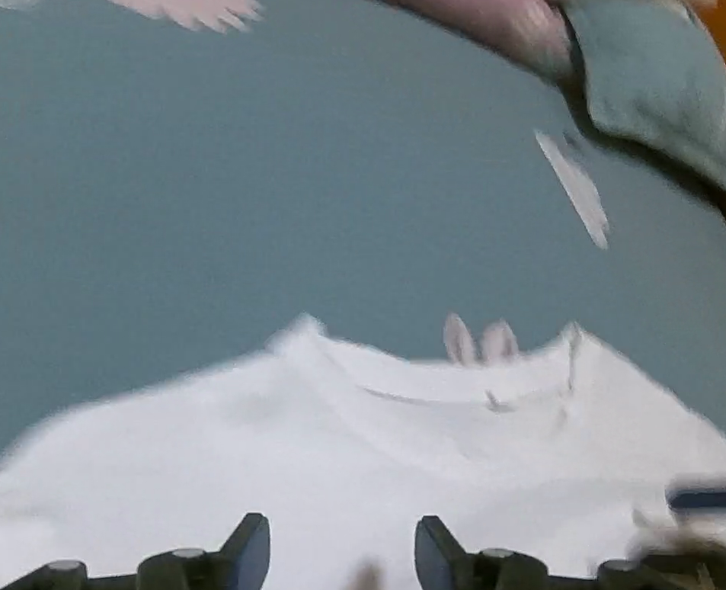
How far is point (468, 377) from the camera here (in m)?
0.29

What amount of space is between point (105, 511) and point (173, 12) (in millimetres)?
357

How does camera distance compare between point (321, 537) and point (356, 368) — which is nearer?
point (321, 537)

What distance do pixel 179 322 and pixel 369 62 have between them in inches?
12.87

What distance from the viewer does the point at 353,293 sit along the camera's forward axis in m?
0.29

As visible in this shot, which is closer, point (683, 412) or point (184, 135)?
point (184, 135)

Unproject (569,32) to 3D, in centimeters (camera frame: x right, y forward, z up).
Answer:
(27.9, 68.8, 37.1)

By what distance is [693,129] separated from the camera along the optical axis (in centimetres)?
68.8

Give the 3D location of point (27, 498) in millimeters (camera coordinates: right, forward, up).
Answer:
(-109, 152, -62)

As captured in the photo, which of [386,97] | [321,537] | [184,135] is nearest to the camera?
[321,537]

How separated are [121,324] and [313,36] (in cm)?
33.2

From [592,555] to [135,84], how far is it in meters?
0.37

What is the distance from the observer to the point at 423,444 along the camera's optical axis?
0.25 metres

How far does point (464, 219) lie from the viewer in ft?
1.26

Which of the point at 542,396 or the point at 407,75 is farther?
the point at 407,75

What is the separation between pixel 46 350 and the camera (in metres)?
0.19

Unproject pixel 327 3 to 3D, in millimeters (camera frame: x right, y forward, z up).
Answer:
(-31, 509, 290)

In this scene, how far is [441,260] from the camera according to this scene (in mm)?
341

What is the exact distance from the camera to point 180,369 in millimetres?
214

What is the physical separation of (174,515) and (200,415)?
4.1cm

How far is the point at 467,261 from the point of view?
13.95 inches

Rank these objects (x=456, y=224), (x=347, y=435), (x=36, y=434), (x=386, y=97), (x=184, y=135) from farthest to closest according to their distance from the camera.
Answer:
(x=386, y=97) → (x=456, y=224) → (x=184, y=135) → (x=347, y=435) → (x=36, y=434)

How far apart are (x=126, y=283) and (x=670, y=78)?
720mm
